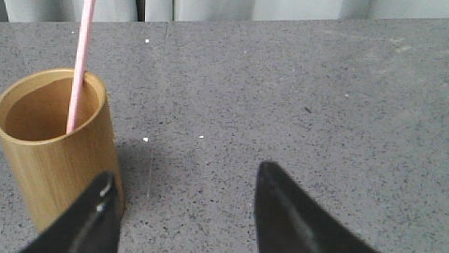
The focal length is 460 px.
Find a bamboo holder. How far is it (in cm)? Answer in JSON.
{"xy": [53, 163], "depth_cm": 31.0}
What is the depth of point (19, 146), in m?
0.30
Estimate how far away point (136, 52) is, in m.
0.60
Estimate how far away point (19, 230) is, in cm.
39.8
